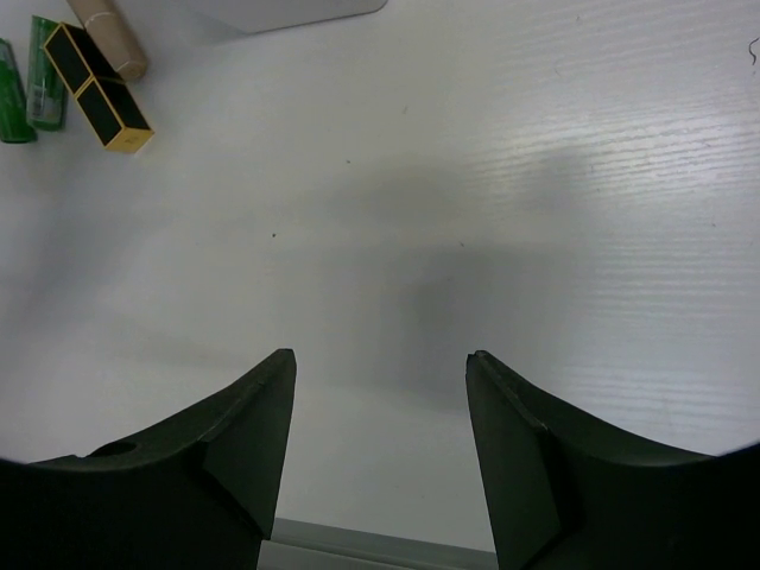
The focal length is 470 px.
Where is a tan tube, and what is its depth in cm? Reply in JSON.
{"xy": [109, 30], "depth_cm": 27.0}
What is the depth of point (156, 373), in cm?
34.1
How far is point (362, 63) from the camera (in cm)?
24.2
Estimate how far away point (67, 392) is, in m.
0.38
